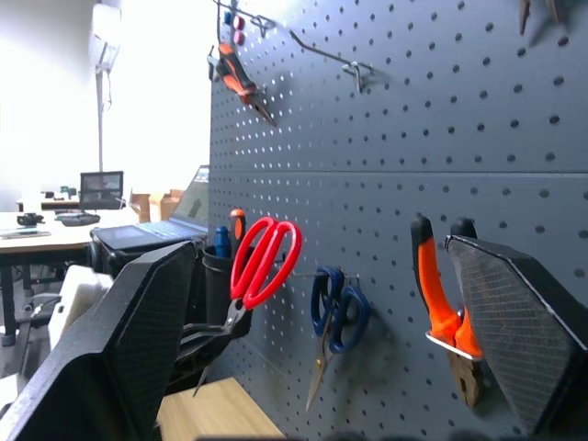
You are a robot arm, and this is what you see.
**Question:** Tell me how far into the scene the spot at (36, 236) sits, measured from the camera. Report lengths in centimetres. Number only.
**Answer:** 134.1

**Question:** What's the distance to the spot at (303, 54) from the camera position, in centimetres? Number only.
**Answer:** 42.6

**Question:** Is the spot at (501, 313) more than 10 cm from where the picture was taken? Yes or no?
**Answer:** no

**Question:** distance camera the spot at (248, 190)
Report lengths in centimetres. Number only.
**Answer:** 57.8

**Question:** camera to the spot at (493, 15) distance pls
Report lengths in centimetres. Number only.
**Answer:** 24.4

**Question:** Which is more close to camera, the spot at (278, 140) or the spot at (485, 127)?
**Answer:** spot at (485, 127)

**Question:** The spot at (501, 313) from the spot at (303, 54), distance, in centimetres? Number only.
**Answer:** 40.9

